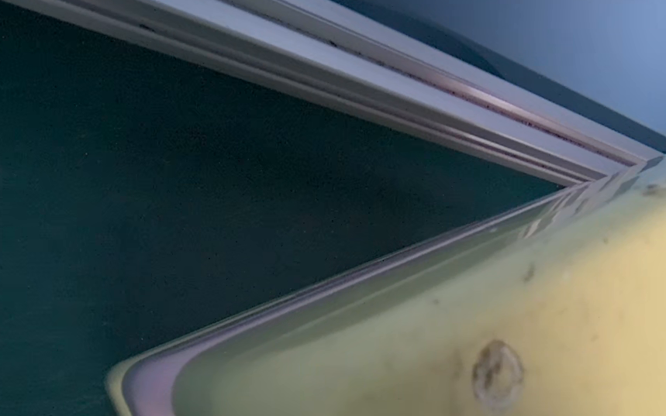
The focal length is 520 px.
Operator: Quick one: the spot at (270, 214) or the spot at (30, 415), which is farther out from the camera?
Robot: The spot at (270, 214) is further away.
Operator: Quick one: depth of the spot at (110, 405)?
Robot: 25.8 centimetres from the camera.
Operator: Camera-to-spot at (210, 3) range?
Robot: 22.5 centimetres from the camera.
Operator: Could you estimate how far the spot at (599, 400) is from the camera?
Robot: Approximately 7.7 centimetres.
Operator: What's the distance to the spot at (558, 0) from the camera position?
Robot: The depth is 27.8 centimetres.
